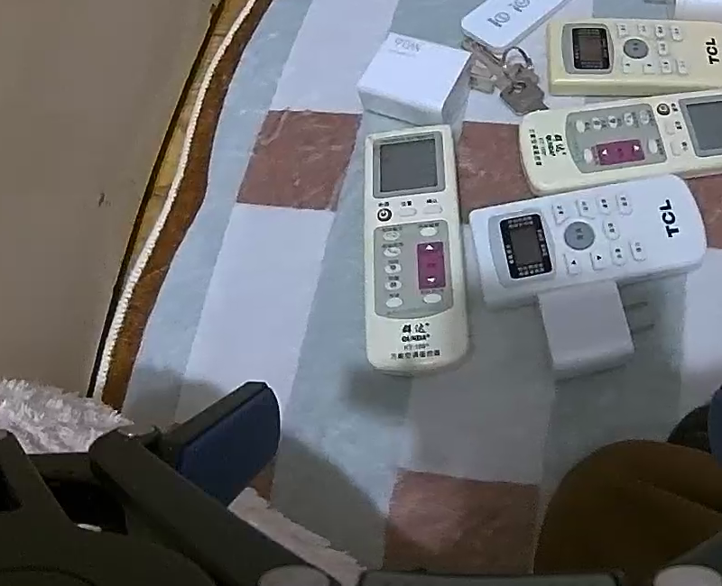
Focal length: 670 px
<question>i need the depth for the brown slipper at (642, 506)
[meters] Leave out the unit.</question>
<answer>0.272</answer>
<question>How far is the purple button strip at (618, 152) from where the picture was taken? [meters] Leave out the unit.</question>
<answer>0.343</answer>
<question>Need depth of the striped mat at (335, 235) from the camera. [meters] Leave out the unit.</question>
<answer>0.382</answer>
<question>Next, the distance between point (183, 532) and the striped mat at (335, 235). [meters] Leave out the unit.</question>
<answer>0.311</answer>
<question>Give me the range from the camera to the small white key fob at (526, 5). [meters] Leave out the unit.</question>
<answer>0.404</answer>
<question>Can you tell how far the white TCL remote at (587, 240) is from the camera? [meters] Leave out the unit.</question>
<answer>0.330</answer>
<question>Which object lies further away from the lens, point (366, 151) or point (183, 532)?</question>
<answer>point (366, 151)</answer>
